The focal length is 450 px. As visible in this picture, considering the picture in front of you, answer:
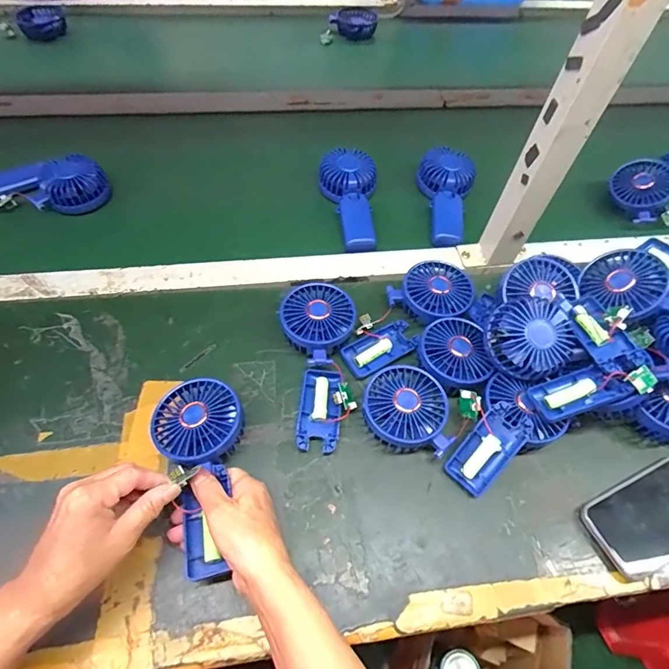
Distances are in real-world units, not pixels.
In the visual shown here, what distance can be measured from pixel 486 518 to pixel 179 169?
2.149ft

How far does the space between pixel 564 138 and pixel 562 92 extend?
0.146 ft

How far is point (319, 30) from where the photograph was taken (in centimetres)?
95.0

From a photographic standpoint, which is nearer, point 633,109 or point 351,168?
point 351,168

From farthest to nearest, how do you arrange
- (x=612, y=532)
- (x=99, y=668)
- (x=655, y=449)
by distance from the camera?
(x=655, y=449) > (x=612, y=532) > (x=99, y=668)

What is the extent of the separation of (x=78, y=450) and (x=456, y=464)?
0.388 metres

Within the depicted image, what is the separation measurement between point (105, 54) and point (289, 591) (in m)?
1.063

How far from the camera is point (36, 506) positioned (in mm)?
423

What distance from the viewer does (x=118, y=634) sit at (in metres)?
0.377

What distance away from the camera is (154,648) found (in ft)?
1.223

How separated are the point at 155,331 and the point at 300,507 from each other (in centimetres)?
27.1

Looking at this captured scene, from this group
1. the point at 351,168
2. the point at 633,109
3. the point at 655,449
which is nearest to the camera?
the point at 655,449

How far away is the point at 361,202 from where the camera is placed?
644 millimetres

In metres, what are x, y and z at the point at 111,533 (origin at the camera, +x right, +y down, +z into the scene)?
(-0.175, 0.156, 0.350)

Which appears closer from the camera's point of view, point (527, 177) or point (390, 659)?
point (527, 177)

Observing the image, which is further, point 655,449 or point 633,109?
point 633,109

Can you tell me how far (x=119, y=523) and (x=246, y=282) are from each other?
12.80 inches

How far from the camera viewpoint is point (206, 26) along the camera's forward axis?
0.967 meters

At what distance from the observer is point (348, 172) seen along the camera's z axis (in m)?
0.660

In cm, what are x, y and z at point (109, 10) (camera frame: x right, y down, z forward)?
(-48.5, -69.9, 96.6)

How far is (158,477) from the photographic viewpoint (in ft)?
1.273

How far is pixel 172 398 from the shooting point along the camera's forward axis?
46.7cm

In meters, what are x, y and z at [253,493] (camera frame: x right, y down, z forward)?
(-0.071, 0.139, 0.391)
